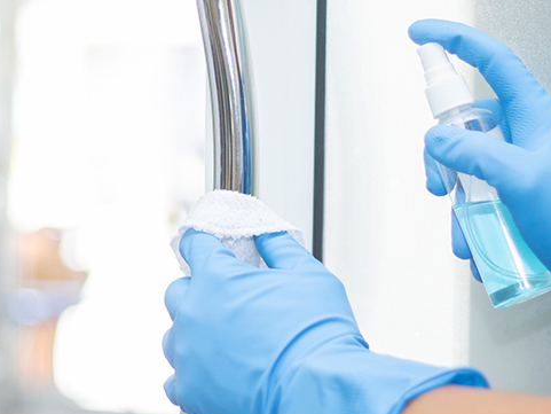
Can the hand, opened 4 cm, get around the white spray nozzle at (442, 80)? Return a boolean. -> True
wondering how long the clear plastic bottle at (479, 195) is -> 14.6 cm
Find the distance between the clear plastic bottle at (479, 195) and the camera. -> 52.7 cm
